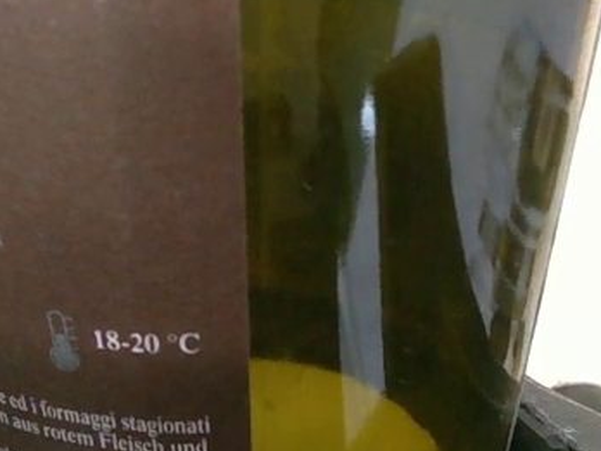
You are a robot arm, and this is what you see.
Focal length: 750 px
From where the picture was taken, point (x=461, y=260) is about 2.6 inches away.
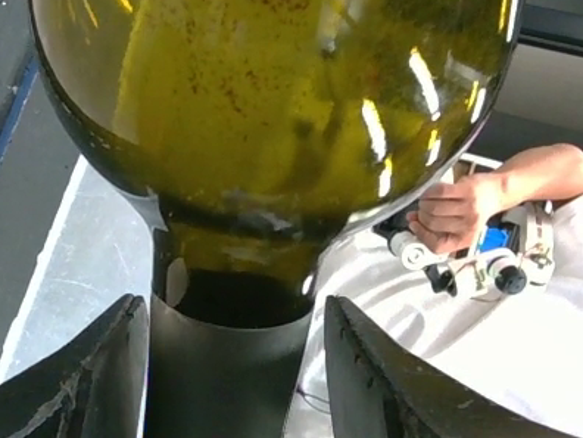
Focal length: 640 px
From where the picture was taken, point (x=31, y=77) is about 9.6 inches away.
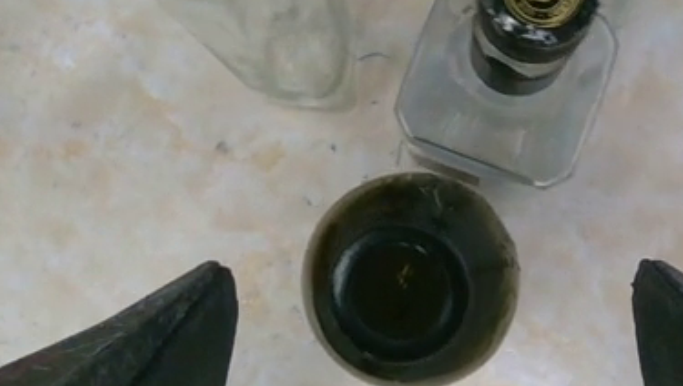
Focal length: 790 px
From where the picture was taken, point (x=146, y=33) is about 18.9 inches away.
